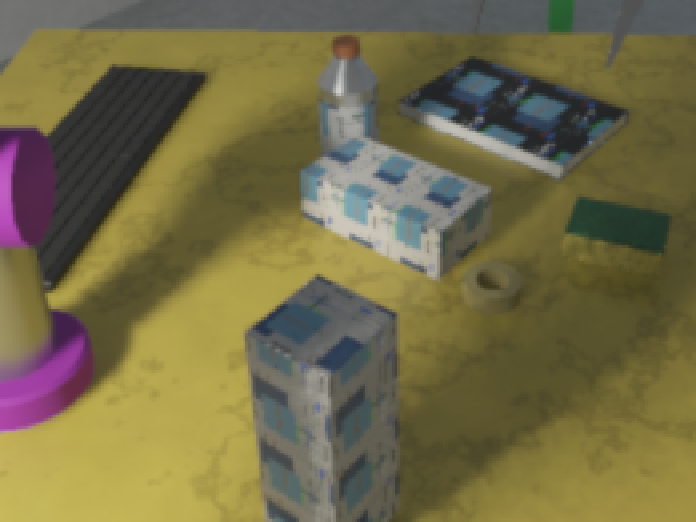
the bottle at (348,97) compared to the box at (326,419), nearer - The box.
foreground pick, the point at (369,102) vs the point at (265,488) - The point at (265,488).
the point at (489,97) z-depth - 117.0 cm.
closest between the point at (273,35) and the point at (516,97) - The point at (516,97).
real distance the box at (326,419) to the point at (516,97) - 68.8 cm.
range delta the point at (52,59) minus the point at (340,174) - 34.7 cm.
